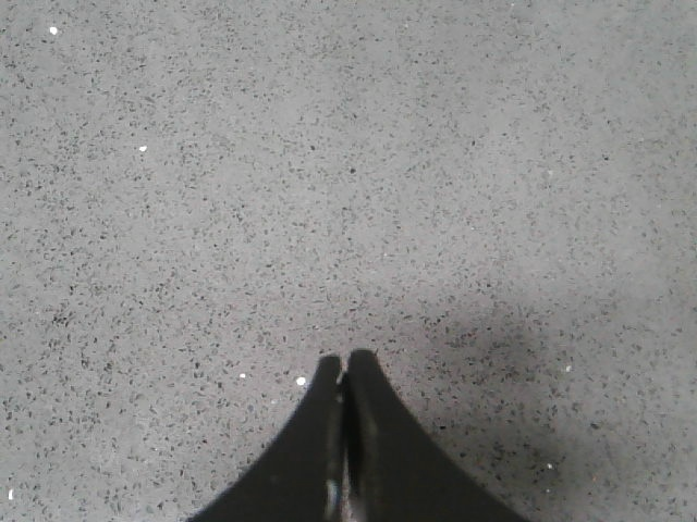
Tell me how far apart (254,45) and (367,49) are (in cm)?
7.1

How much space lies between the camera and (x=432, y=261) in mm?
287

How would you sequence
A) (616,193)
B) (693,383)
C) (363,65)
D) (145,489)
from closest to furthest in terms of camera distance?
1. (145,489)
2. (693,383)
3. (616,193)
4. (363,65)

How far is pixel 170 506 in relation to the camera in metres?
0.238

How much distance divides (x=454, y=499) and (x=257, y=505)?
0.078 feet

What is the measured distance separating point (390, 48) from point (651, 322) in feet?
0.715

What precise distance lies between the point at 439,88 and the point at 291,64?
92 millimetres

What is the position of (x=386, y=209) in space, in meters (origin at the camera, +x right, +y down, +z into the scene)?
(0.023, -0.022, 0.297)

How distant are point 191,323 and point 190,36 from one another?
183 millimetres

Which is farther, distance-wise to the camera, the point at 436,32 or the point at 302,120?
the point at 436,32

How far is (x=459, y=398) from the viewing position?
0.261 m

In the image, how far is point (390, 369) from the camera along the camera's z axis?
26.5 cm

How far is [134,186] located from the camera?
295 mm

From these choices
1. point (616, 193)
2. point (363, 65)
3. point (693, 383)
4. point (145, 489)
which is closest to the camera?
point (145, 489)

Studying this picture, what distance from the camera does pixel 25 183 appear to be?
11.52 inches

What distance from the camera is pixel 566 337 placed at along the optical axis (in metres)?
0.275

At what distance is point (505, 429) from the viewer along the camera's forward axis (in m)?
0.257

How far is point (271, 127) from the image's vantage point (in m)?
0.313

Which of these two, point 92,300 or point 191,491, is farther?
point 92,300

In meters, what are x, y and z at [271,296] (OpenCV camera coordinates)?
(-0.038, 0.025, 0.276)

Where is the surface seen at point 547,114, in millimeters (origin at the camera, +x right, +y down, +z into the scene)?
(122, -81, 326)

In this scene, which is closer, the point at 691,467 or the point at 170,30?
the point at 691,467

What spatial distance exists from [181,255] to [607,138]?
254mm
